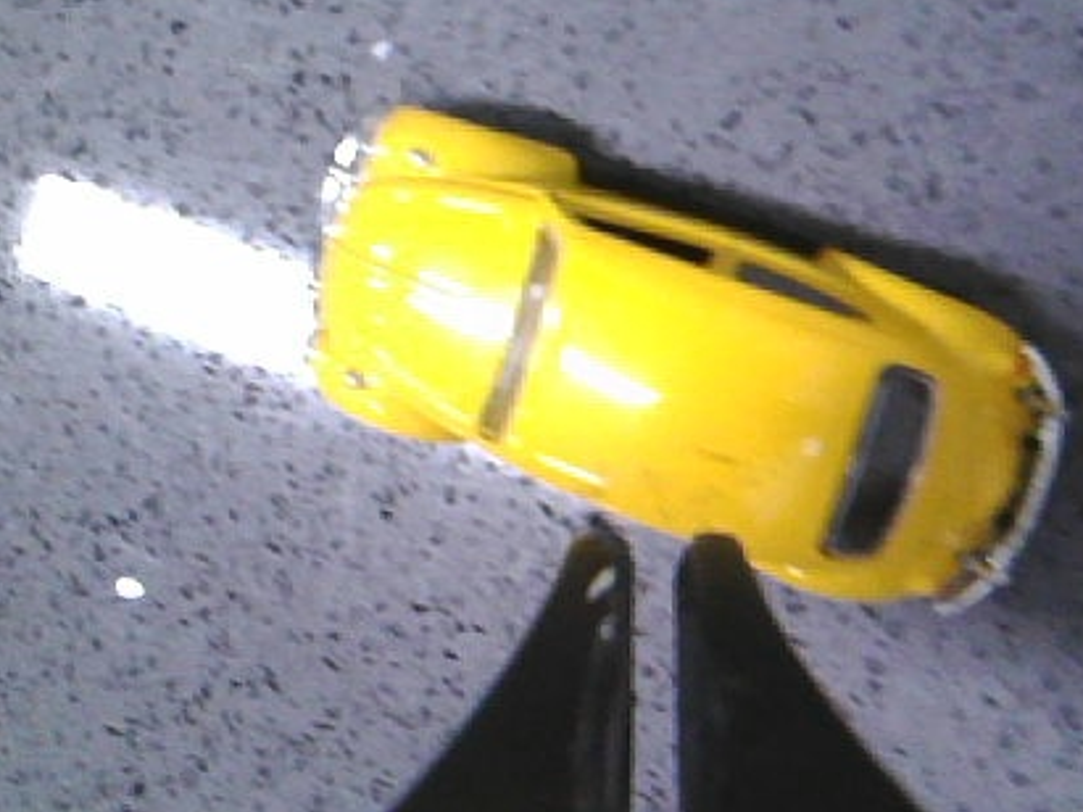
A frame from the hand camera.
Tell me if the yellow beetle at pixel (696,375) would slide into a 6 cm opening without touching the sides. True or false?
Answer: true
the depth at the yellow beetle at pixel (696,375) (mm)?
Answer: approx. 165 mm
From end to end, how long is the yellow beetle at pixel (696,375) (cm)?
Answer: approx. 10.9 cm
